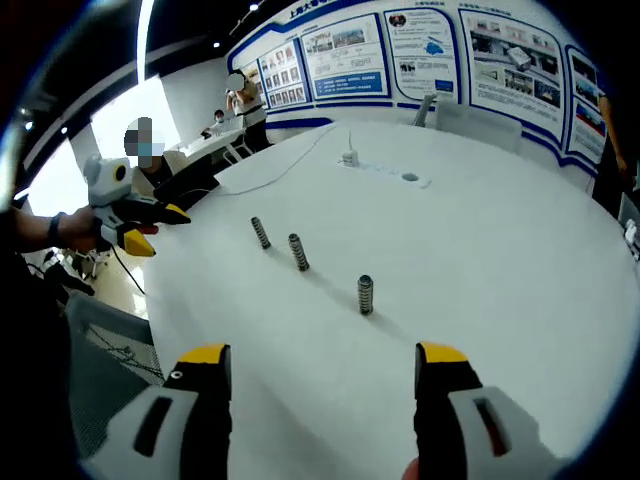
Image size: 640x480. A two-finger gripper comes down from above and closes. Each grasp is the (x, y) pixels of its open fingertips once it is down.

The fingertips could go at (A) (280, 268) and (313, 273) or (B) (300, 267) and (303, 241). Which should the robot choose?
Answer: B

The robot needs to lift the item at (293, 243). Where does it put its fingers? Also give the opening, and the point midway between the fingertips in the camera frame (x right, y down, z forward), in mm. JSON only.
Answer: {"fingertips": [[286, 249], [313, 258]], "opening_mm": 45, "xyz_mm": [-32, 7, 276]}

